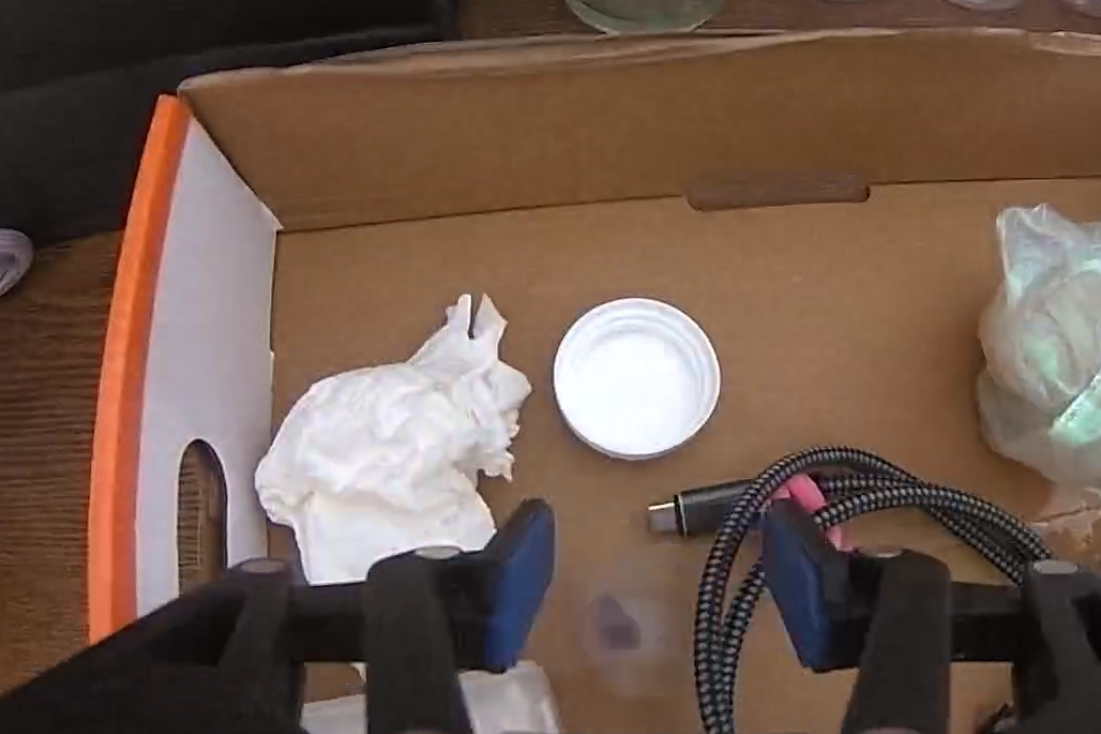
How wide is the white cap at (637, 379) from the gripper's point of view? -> around 42 mm
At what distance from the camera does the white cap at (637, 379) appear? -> around 202 mm
